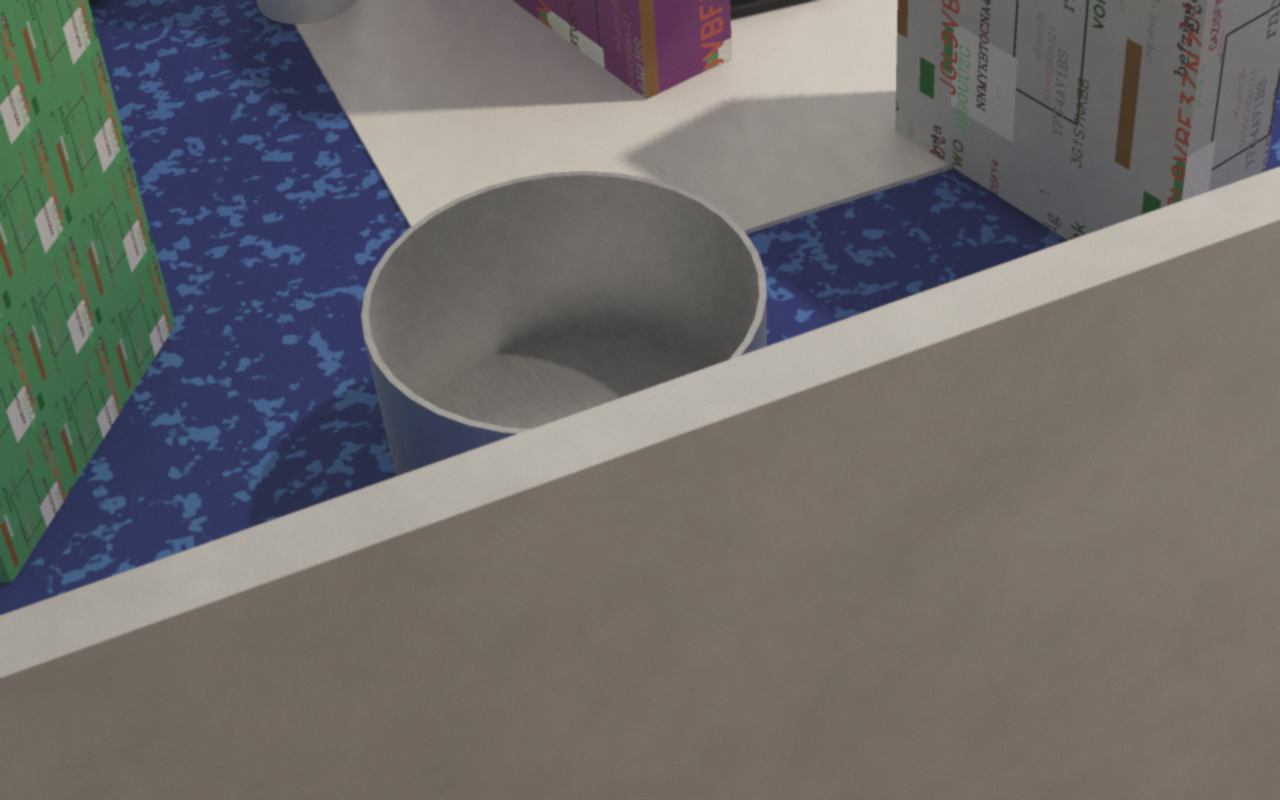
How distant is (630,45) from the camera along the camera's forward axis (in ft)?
3.884

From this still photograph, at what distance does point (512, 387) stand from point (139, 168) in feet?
0.918

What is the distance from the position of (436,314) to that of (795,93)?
280 millimetres

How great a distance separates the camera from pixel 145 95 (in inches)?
48.62

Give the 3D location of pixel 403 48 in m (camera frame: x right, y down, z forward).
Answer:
(-0.131, -0.195, 1.248)

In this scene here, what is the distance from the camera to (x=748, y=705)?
66.5cm

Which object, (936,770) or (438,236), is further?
(438,236)

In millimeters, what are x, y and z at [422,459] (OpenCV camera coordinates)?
(-90, 24, 924)

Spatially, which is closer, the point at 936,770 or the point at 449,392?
the point at 936,770

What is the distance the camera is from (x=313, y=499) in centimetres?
99.6

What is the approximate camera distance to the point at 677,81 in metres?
1.204

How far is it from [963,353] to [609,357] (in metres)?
0.451

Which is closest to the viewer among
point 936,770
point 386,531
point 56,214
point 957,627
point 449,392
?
point 386,531

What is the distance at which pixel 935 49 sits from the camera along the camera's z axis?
110.2 centimetres

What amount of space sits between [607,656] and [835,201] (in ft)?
1.768

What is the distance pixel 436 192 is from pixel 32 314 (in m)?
0.258

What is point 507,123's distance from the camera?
1.190 m

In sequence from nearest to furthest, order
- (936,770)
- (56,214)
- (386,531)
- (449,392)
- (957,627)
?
(386,531), (957,627), (936,770), (56,214), (449,392)

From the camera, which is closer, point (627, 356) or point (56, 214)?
point (56, 214)

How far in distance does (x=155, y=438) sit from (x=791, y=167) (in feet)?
1.145

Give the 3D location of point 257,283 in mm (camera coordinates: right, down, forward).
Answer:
(-189, -58, 1109)

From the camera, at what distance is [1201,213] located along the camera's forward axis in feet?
2.077

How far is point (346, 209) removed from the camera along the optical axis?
1.149 meters
